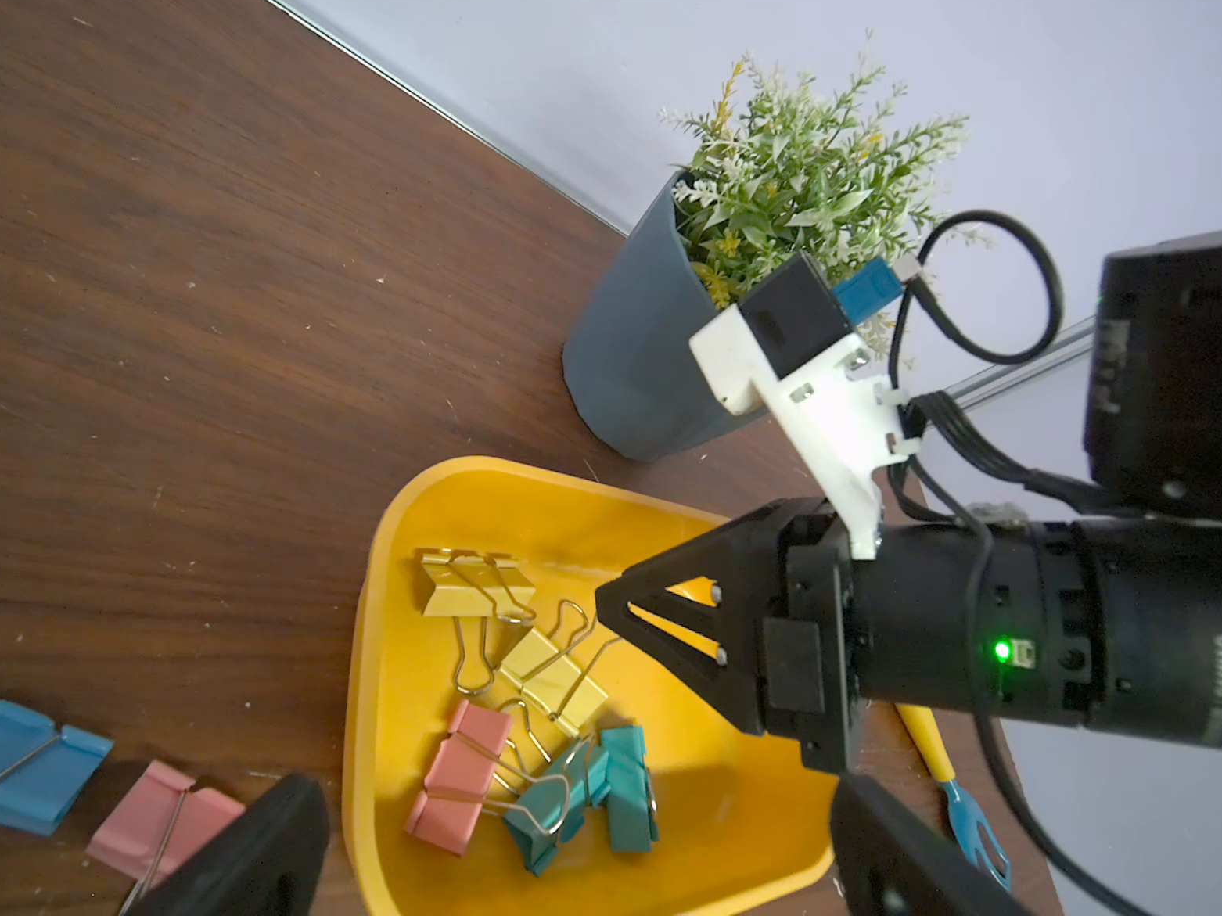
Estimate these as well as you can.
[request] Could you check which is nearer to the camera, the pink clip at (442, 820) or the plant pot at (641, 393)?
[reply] That would be the pink clip.
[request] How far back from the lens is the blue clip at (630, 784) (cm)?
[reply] Somewhere near 25 centimeters.
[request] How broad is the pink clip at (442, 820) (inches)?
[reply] Something like 1 inch.
